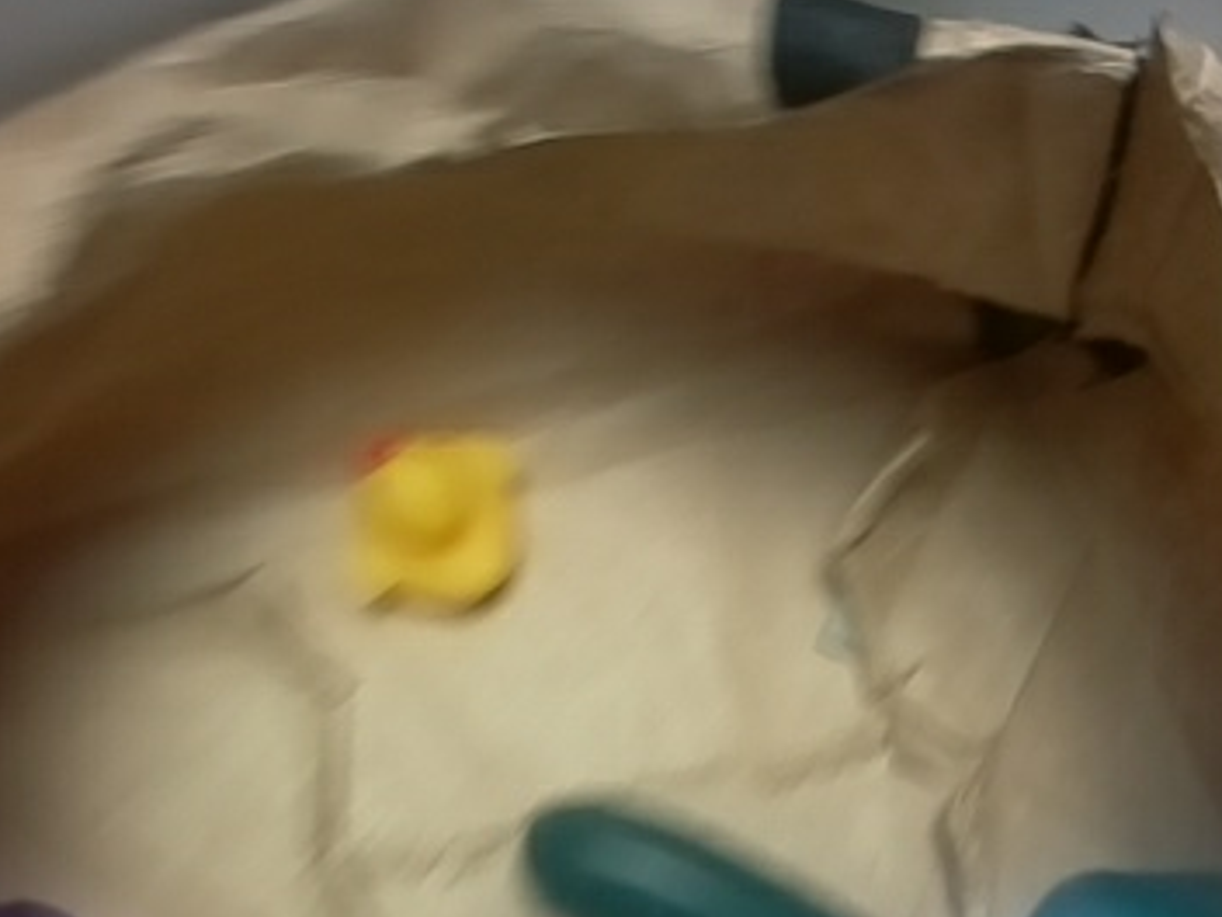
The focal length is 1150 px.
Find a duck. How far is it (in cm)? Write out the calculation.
Pixel: (435, 494)
Edges: (435, 435), (435, 613)
Span in pixels = 613 - 435 = 178 px
Physical span ≈ 3.3 cm
Depth = focal length * physical span / span in pixels = 1150 * 3.3 / 178 = 21.3 cm
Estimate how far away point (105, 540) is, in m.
0.219
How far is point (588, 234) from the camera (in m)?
0.209
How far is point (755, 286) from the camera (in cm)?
22.5
